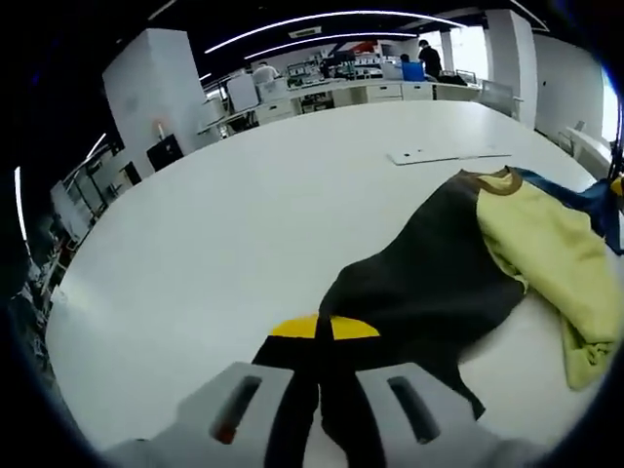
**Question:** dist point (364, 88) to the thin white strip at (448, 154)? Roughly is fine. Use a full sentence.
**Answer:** The direct distance between point (364, 88) and the thin white strip at (448, 154) works out to 199 centimeters.

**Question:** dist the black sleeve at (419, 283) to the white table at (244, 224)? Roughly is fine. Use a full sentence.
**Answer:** The direct distance between the black sleeve at (419, 283) and the white table at (244, 224) works out to 23 centimeters.

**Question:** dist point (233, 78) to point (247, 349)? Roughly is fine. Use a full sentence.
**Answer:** The direct distance between point (233, 78) and point (247, 349) works out to 223 centimeters.

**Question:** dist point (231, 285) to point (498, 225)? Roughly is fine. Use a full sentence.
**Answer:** The direct distance between point (231, 285) and point (498, 225) works out to 29 centimeters.

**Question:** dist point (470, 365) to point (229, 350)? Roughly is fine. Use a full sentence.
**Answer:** The direct distance between point (470, 365) and point (229, 350) works out to 19 centimeters.

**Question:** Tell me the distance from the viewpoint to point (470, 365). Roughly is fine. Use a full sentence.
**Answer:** Seen from the camera, point (470, 365) lies at a depth of 9 centimeters.

